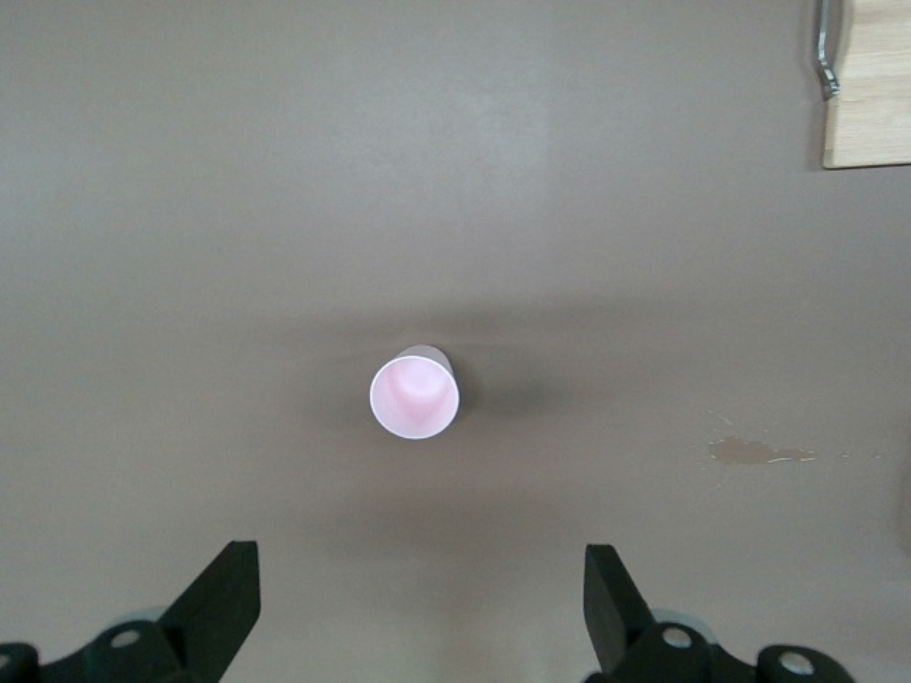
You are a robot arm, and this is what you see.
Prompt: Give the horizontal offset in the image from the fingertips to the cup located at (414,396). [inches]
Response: Close to 1.3 inches left.

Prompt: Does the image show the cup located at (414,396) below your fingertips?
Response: No.

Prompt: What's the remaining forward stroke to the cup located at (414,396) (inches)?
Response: Estimated 14.6 inches.

